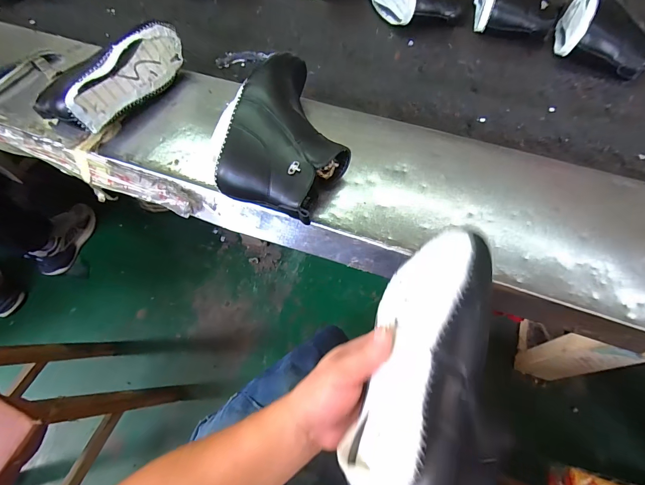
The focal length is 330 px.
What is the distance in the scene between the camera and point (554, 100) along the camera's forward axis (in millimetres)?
592

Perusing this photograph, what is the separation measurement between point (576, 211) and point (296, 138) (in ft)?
1.246

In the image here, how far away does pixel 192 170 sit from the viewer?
1.657ft

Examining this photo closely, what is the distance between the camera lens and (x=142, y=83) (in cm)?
54.0

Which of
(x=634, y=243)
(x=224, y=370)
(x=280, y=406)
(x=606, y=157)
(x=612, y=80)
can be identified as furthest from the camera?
(x=224, y=370)

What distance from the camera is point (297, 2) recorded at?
30.58 inches

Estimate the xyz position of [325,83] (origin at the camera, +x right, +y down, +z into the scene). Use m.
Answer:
(0.005, -0.303, 0.633)

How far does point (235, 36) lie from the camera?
718mm

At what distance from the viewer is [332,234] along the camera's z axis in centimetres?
43.7

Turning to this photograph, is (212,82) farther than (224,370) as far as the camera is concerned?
No

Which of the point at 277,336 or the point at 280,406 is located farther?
the point at 277,336

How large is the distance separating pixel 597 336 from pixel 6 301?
1.483 meters

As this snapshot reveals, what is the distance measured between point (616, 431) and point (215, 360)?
123.2 cm

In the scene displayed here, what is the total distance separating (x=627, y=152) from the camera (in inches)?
20.91

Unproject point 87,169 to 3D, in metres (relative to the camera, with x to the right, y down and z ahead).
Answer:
(-0.380, -0.117, 0.538)

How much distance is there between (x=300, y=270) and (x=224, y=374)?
0.403 meters

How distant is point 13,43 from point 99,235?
66.0cm

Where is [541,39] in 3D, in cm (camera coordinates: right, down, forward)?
(43.3, -40.0, 65.9)

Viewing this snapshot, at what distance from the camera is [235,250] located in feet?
3.967

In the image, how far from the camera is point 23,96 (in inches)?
23.39

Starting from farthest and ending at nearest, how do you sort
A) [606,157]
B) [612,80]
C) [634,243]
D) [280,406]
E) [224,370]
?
[224,370], [612,80], [606,157], [634,243], [280,406]

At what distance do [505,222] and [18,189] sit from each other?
1.544 meters

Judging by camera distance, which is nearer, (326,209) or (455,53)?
(326,209)
